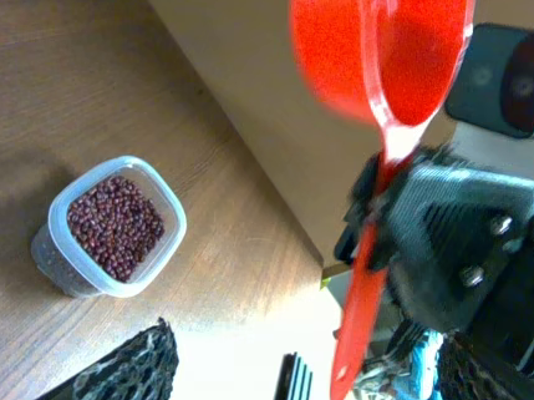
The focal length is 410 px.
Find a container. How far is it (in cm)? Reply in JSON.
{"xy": [66, 263], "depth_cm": 36.1}
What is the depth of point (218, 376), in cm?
53.4
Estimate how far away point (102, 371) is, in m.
0.07
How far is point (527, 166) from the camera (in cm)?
17.7
